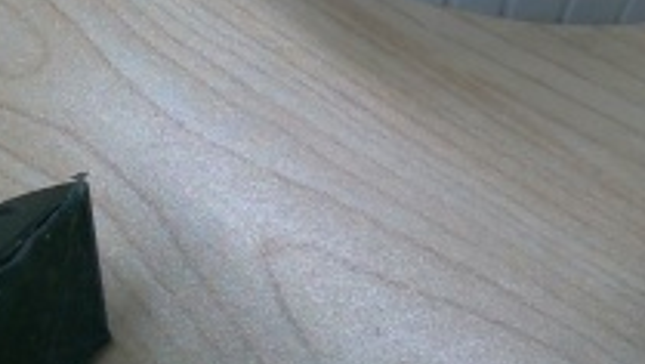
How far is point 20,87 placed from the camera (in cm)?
11.7

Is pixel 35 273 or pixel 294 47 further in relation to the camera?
pixel 294 47

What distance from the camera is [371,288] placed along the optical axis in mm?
98

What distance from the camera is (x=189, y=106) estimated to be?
0.11m

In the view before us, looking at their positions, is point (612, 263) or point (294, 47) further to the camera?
point (294, 47)

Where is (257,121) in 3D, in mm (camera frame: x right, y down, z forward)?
(-10, -10, 112)

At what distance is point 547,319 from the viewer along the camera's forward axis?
0.10 meters

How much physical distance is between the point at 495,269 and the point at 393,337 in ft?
0.06

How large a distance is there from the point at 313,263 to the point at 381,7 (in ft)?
0.16

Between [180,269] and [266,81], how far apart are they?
3.5 centimetres

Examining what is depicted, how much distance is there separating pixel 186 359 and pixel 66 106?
0.05 meters

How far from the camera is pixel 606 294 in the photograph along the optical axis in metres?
0.10

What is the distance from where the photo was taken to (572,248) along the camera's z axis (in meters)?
0.10

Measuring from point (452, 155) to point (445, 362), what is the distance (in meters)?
0.03

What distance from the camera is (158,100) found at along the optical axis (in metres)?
0.12

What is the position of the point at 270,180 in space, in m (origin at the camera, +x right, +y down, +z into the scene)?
(-0.008, 0.000, 0.107)

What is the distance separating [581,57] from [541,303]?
4.5cm

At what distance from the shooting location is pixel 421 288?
9.8 cm

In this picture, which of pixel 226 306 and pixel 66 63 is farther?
pixel 66 63

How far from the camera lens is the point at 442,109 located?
111 mm

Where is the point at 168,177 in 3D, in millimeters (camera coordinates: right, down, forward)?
(-24, -1, 108)

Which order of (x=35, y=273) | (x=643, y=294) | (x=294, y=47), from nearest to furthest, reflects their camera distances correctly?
(x=35, y=273), (x=643, y=294), (x=294, y=47)

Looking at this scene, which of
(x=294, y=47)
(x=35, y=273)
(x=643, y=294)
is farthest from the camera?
(x=294, y=47)
